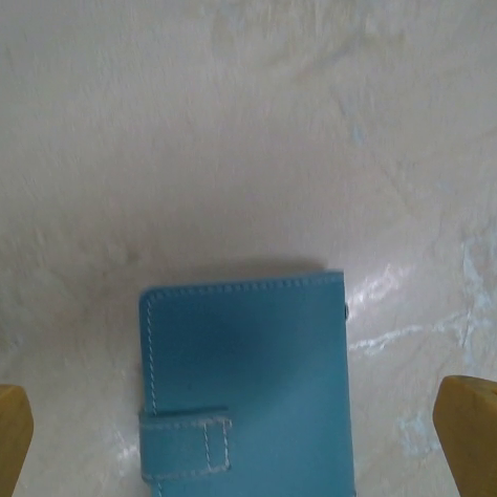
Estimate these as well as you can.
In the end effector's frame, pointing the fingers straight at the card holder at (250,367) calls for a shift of 0.7 centimeters to the right and 2.4 centimeters down.
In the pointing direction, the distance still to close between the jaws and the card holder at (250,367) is 3.7 centimeters.
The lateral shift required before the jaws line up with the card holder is 0.7 centimeters to the right.
